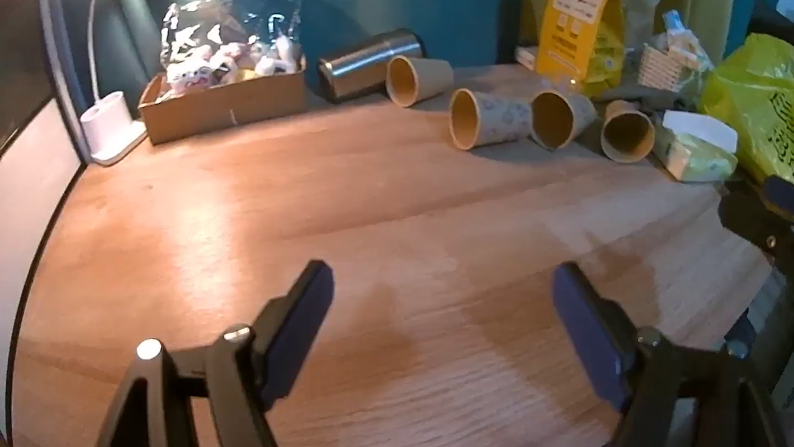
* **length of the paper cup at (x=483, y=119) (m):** 0.100
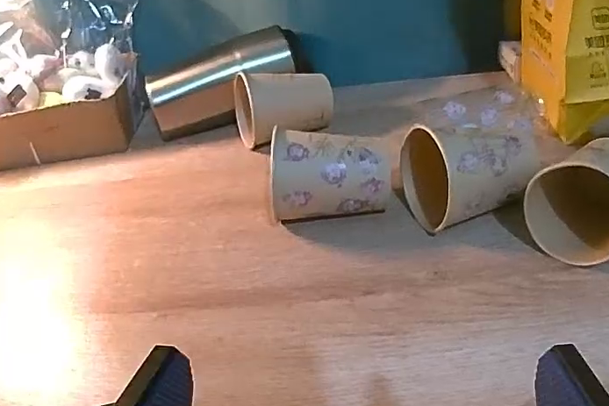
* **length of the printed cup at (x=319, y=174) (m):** 0.083
